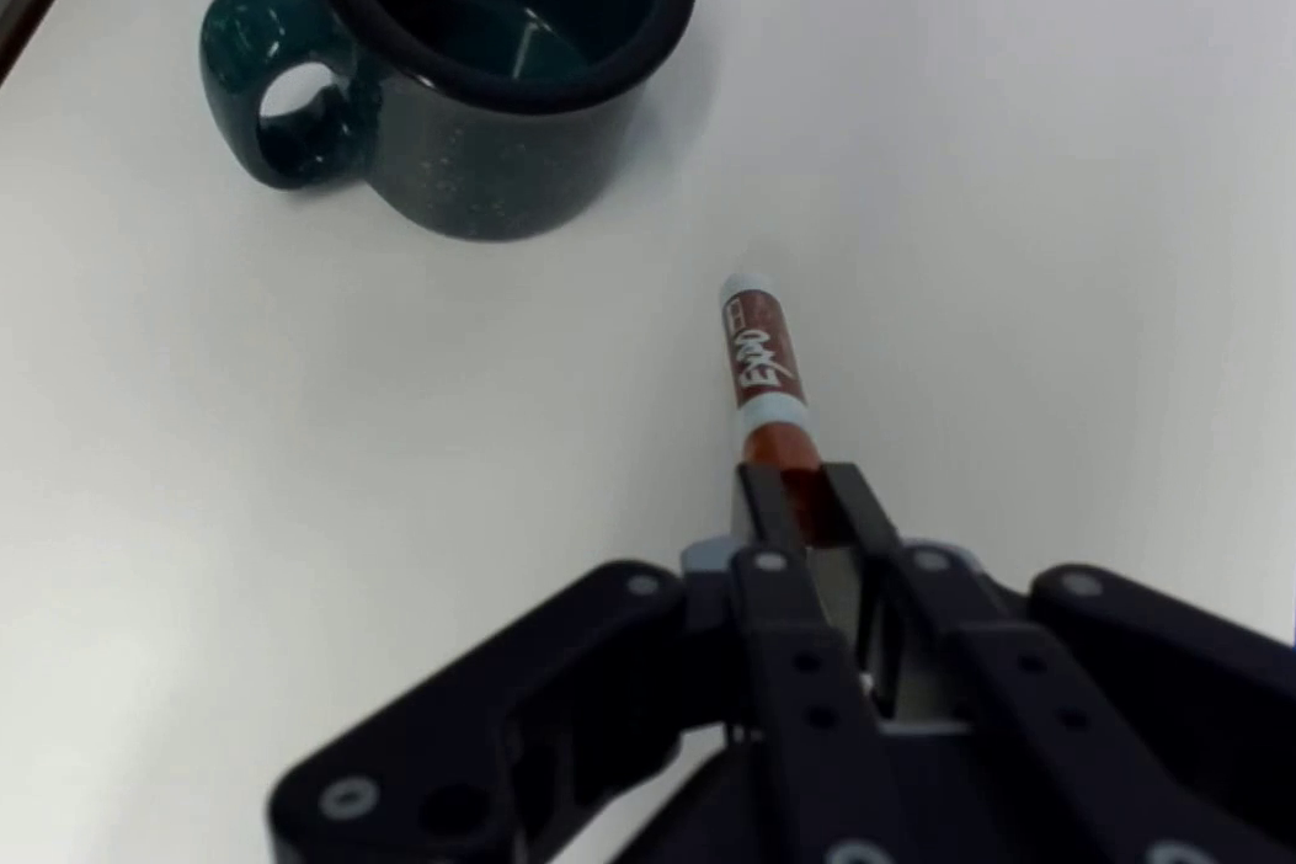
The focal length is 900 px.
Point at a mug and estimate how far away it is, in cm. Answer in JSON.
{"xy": [472, 111], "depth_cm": 22.5}
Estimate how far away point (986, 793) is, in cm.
8.8
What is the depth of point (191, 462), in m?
0.269
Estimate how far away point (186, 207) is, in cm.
28.7
